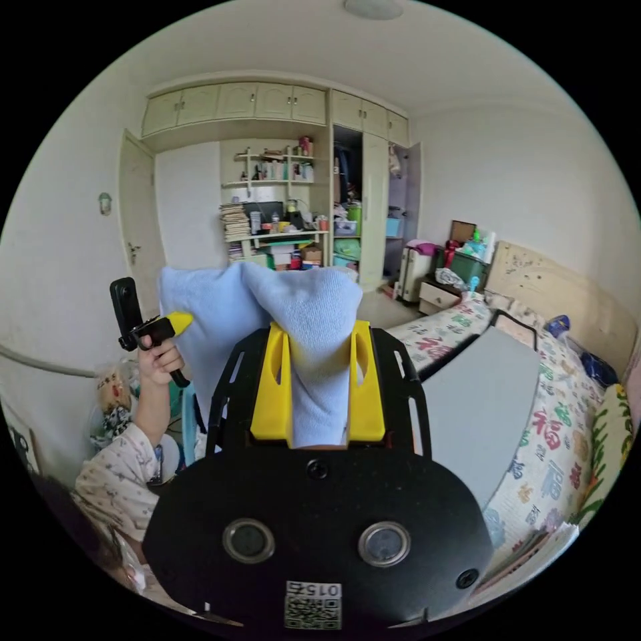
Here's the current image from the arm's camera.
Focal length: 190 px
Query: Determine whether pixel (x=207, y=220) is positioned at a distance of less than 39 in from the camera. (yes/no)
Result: no
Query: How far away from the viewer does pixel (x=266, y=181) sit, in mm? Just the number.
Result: 2211
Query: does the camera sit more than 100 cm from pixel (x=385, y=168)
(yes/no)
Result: yes
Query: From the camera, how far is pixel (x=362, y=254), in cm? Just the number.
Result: 270.3
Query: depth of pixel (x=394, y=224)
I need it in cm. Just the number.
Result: 282.8
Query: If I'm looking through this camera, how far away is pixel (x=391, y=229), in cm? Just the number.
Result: 284.2
